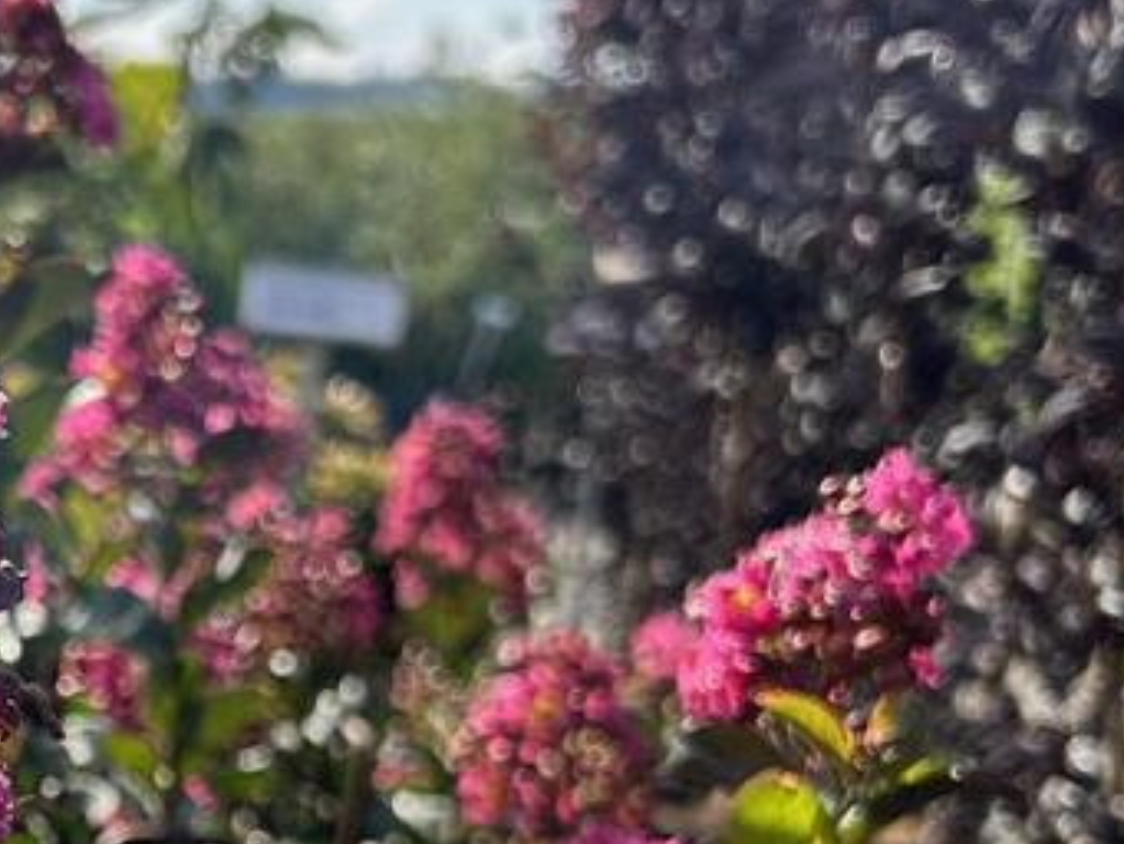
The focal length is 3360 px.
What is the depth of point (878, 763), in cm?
73.7
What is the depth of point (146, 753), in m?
1.008
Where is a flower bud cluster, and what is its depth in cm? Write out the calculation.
Location: (822, 601)
Opposite edges: (677, 690), (967, 519)
Apparent size = sqrt((967 - 677)^2 + (690 - 519)^2) = 337 px
Real size: about 7.4 cm
Depth = focal length * real size / apparent size = 3360 * 7.4 / 337 = 73.8 cm
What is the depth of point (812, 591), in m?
0.739
